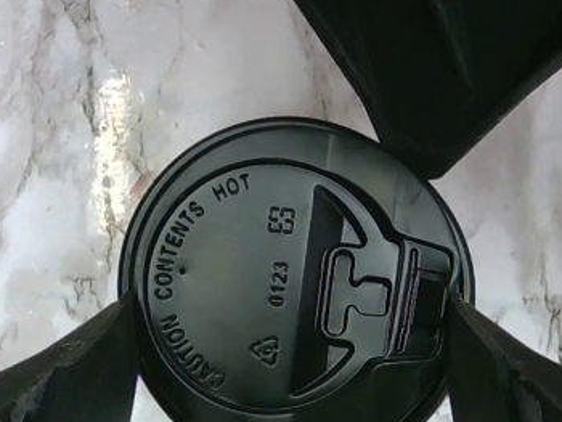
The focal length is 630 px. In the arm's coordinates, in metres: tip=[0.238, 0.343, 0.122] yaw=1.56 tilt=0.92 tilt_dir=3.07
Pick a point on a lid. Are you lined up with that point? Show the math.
Lid: pixel (285, 289)
Spot straight below the gripper: (293, 319)
Offset right in the picture ≈ -0.002 m
Offset up in the picture ≈ 0.007 m
Picture right, in the arm's axes = (cos(yaw), sin(yaw)) = (cos(1.56), sin(1.56)) = (0.011, 1.000)
Picture up, in the arm's axes = (-sin(yaw), cos(yaw)) = (-1.000, 0.011)
Move = offset right × picture right + offset up × picture up = -0.002 × (0.011, 1.000) + 0.007 × (-1.000, 0.011) = (-0.007, -0.002) m
Goal = tip + move = (0.238, 0.343) + (-0.007, -0.002) = (0.231, 0.341) m
Length of the move = √((-0.007)² + (-0.002)²) = 0.007 m
Lined up (within 0.02 m)? 0.007 < 0.02, so yes
